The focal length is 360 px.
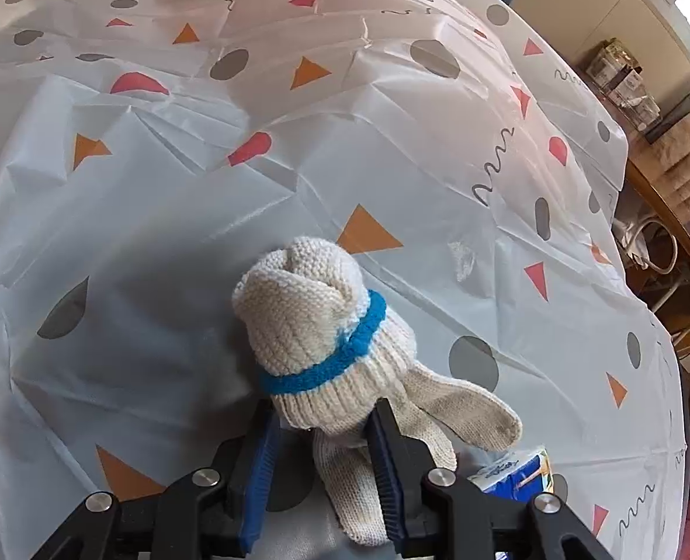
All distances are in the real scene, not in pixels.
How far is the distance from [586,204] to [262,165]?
1.015 feet

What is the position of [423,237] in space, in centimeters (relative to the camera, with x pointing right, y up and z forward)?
(3.8, 2.1, 16.9)

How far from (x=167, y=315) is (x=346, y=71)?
13.7 cm

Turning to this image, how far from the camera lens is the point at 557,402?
0.563 ft

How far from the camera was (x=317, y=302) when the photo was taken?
0.09 meters

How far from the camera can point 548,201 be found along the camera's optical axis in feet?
0.79

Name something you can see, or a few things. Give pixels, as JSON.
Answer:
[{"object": "blue band", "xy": [323, 371]}]

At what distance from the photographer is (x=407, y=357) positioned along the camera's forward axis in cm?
10.6

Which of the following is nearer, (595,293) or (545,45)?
(595,293)

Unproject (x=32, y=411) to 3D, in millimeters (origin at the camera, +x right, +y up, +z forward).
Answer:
(-109, -43, 83)

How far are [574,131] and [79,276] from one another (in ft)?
1.75

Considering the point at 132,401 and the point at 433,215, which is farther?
the point at 433,215

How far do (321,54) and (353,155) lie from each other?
3.36 inches

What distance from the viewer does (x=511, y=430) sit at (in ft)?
0.39

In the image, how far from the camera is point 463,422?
0.394 ft

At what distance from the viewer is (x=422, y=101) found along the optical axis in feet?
0.52

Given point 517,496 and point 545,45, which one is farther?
point 545,45

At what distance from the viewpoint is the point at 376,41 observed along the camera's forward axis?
6.57 inches
